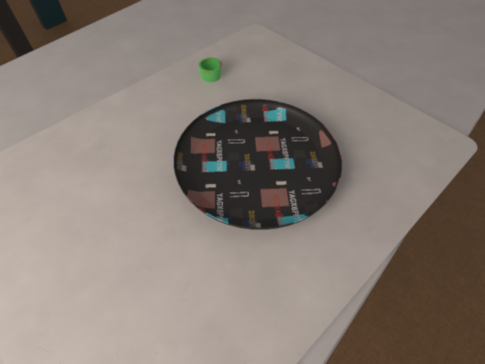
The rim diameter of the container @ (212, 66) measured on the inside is 3.1 centimeters.
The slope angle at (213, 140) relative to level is 0 deg.
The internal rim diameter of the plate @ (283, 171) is 20.6 centimeters.
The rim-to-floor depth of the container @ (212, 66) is 1.9 centimeters.
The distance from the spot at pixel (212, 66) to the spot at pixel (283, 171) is 23.5 centimeters.
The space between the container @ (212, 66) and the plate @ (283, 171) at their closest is 7.4 centimeters.
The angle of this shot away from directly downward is 36 deg.
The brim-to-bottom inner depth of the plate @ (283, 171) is 1.7 centimeters.
